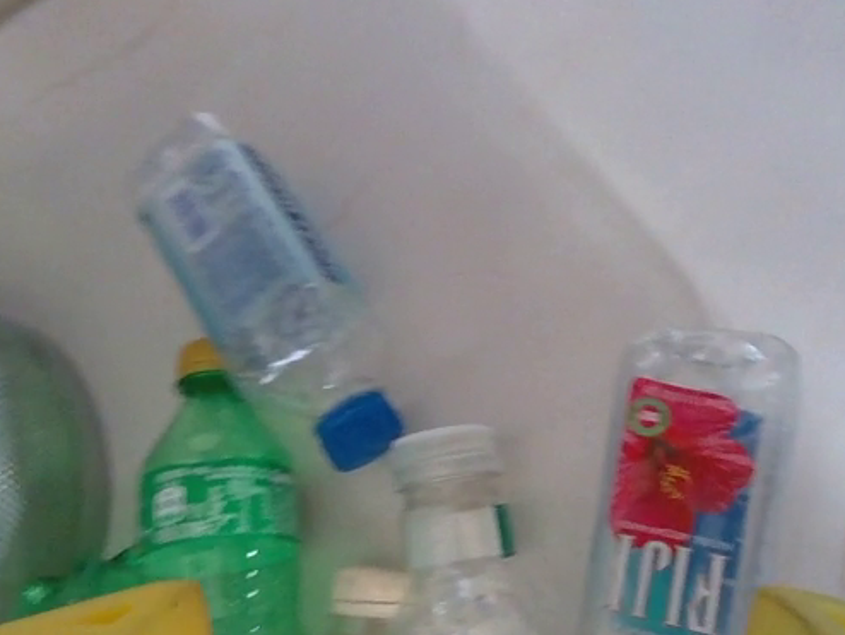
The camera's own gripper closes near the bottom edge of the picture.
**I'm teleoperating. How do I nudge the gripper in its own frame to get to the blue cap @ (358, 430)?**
Left by 0.05 m, down by 0.06 m, forward by 0.15 m

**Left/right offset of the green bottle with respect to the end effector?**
Left by 0.10 m

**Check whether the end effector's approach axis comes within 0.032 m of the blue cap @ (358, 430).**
No

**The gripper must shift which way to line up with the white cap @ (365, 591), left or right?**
Left

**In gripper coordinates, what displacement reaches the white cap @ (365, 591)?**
Left by 0.04 m, down by 0.11 m, forward by 0.12 m

